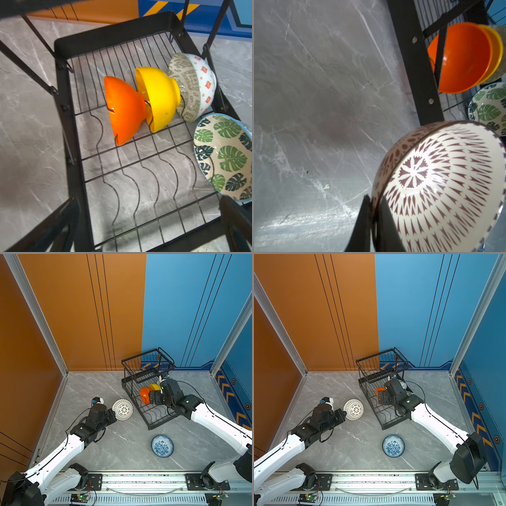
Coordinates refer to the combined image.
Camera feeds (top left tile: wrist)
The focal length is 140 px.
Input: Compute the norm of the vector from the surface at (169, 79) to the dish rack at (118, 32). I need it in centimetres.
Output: Approx. 20.9 centimetres
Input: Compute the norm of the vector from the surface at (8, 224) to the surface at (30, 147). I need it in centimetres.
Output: Approx. 12.7 centimetres
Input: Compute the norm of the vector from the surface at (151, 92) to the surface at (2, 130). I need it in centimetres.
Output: Approx. 34.2 centimetres
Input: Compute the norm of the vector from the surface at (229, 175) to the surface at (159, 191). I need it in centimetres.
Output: Approx. 12.5 centimetres
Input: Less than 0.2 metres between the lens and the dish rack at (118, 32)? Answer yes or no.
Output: No
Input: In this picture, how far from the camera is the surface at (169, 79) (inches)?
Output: Approx. 8.4 inches
